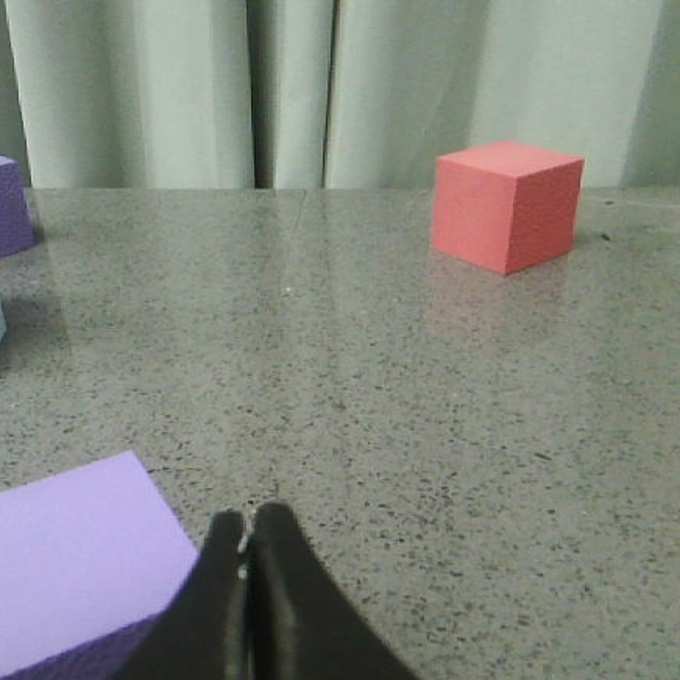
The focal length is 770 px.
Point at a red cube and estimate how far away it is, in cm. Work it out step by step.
Position in the image: (507, 205)
Opposite edges: (436, 198), (576, 217)
Apparent size = √((576 - 436)² + (217 - 198)²) = 141 px
Physical size ≈ 8.5 cm
Depth = focal length × physical size / apparent size = 770 × 8.5 / 141 = 46.4 cm
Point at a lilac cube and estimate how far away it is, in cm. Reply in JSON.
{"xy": [53, 585], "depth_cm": 17.5}
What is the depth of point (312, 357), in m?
0.383
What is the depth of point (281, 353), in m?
0.388
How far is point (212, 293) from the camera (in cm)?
45.5
